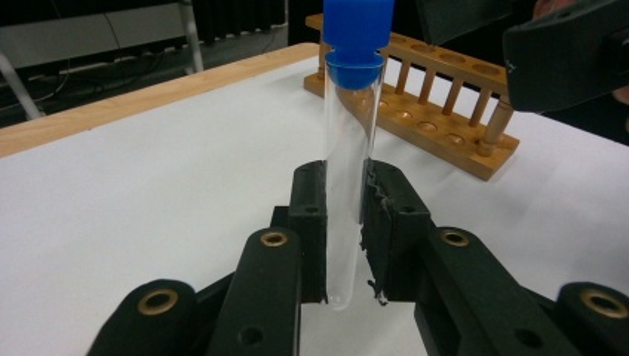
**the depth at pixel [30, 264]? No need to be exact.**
8 inches

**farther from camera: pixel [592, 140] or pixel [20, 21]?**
Pixel [20, 21]

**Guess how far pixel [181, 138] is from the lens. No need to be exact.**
12 inches

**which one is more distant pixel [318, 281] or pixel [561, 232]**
Pixel [561, 232]

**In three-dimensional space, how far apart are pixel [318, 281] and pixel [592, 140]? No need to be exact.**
16 inches

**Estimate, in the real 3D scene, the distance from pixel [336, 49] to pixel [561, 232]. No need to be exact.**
11 inches

